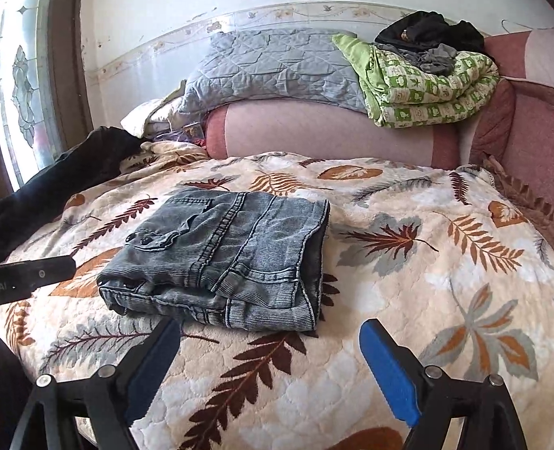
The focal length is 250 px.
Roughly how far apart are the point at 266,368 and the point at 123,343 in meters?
0.14

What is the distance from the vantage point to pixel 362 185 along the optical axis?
0.46 meters

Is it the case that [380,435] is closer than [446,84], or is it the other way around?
[380,435]

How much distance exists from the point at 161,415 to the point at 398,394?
16.4 cm

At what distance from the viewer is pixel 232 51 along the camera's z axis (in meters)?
0.69

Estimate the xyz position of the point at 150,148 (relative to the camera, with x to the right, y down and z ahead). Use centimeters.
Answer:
(-43.8, -27.9, 76.9)

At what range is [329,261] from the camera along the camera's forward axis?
27.6cm

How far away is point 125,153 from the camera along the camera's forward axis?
77.3cm

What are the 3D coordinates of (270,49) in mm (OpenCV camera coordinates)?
(-16, -568, 657)

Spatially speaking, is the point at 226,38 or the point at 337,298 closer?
the point at 337,298

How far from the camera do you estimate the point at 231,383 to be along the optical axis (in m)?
0.15

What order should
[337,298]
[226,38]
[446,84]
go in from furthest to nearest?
[226,38] > [446,84] > [337,298]

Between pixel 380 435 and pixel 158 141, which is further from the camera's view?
pixel 158 141

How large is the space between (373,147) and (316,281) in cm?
55.4

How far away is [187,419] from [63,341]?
0.17 metres

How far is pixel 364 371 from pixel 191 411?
0.432 ft

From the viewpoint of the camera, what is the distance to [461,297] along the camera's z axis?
0.20m

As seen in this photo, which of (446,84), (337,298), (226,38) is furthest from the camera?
(226,38)

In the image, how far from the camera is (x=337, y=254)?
0.28 metres

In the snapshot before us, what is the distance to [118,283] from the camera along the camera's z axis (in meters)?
0.19

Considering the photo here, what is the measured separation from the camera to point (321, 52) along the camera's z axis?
0.60 metres

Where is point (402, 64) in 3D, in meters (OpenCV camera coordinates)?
(0.317, -0.412, 0.474)

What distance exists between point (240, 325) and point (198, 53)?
112.3 cm
